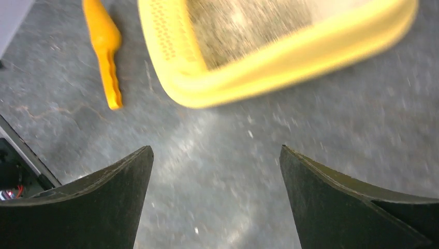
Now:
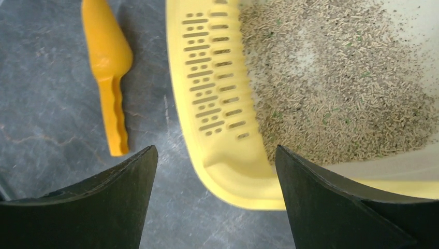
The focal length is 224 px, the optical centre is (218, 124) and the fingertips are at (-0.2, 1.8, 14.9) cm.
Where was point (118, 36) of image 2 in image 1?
[109, 21]
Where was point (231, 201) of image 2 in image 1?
[187, 103]
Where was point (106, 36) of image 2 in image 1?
[101, 21]
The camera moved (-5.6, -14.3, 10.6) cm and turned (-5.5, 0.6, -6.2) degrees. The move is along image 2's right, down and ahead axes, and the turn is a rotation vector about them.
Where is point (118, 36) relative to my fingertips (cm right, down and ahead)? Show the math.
Same point in image 1: (109, 21)
Lens distortion: small
Corrected for the turn = (109, 21) rotated by (5.5, -0.6, 6.2) degrees = (114, -19)
Parallax in y = -19 - 36 = -55 px
Pixels from centre = -19 - 124 = -143 px
Depth = (focal length * move down - pixels from centre * move ahead) / parallax = (224 * (-14.3) - (-143) * 10.6) / (-55) = (-3203.2 - (-1515.8)) / (-55) = -1687.4 / (-55) = 30.7 cm
Right of the camera ~ -13.9 cm
Down from the camera ~ -12.3 cm
From the fingertips = (right, down, depth) - fingertips = (-13.9, -12.3, 30.7) - (-0.2, 1.8, 14.9) = (-13.7, -14.1, 15.8) cm
Is that point where the fingertips would close? no
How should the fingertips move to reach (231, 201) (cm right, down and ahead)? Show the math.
Same point in image 1: (187, 103)
Lens distortion: small
Corrected for the turn = (187, 103) rotated by (5.5, -0.6, 6.2) degrees = (188, 78)
Parallax in y = 78 - 201 = -123 px
Pixels from centre = 78 - 124 = -46 px
Depth = (focal length * move down - pixels from centre * move ahead) / parallax = (224 * (-14.3) - (-46) * 10.6) / (-123) = (-3203.2 - (-487.6)) / (-123) = -2715.6 / (-123) = 22.1 cm
Right of the camera = (x - centre x) * depth / focal length = (231 - 218) * 22.1 / 224 = 1.3 cm
Down from the camera = (y - centre y) * depth / focal length = (201 - 124) * 22.1 / 224 = 7.6 cm
From the fingertips = (right, down, depth) - fingertips = (1.3, 7.6, 22.1) - (-0.2, 1.8, 14.9) = (1.5, 5.8, 7.2) cm
Is that point where the fingertips would close? no
